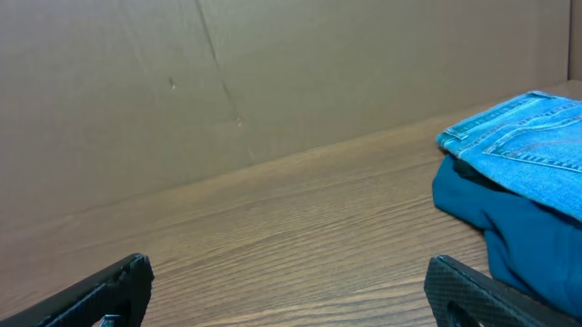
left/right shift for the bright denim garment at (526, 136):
Right by 29.7cm.
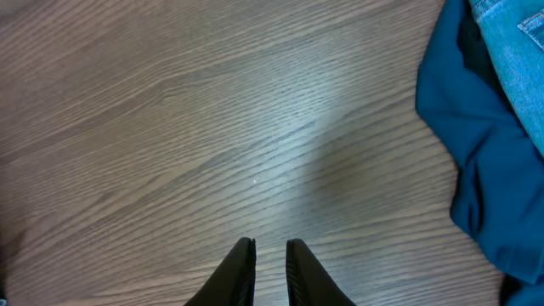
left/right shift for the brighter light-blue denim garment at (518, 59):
Right by 20.9cm.
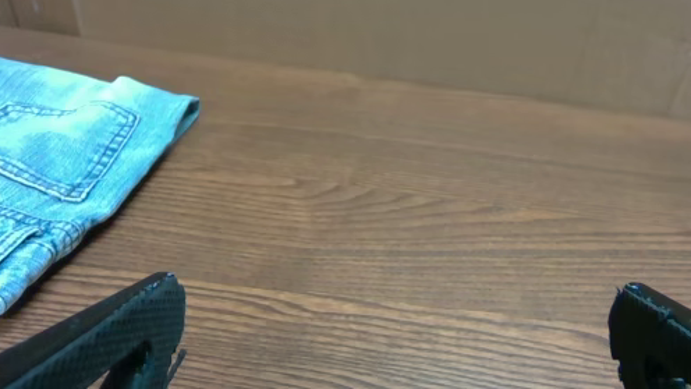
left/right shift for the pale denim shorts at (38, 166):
Left by 25.8cm.
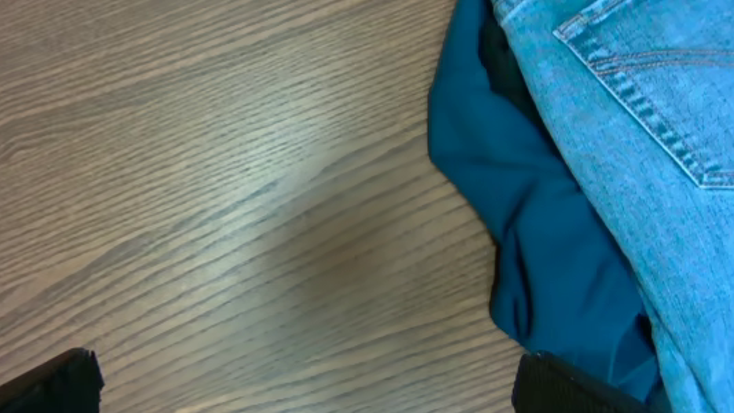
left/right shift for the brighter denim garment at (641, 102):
Right by 18.6cm.
